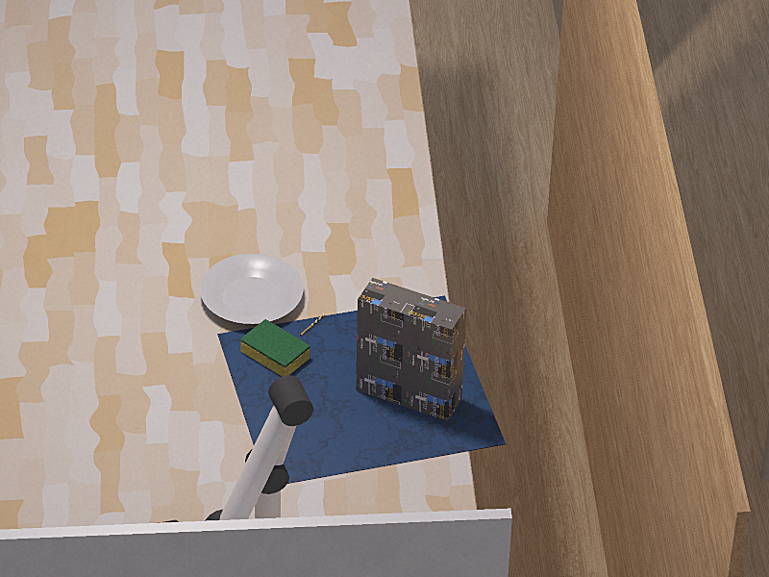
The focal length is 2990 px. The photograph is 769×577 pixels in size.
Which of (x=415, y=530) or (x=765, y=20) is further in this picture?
(x=765, y=20)

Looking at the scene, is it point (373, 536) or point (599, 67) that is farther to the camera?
point (599, 67)

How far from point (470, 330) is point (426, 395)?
140.6 cm

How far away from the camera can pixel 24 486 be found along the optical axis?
4948 millimetres

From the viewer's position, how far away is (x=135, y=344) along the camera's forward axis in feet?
17.06

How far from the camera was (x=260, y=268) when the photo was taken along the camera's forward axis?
533.2cm

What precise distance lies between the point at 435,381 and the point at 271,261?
0.47m

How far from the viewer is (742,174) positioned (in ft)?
22.48

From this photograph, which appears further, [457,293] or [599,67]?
[457,293]

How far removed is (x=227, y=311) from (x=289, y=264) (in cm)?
15.0

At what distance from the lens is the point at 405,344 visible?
500.1 centimetres

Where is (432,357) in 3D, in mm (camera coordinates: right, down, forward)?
(79, 115, 4992)

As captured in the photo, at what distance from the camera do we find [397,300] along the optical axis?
196.01 inches

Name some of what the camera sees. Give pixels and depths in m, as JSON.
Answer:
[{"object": "box", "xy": [410, 348], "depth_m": 5.000}]

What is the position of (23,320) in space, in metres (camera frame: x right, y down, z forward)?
(-0.632, 0.056, 5.238)

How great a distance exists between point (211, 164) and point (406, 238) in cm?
41.0

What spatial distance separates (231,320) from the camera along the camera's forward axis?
17.105 feet

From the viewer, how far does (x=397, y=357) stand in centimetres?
502.8
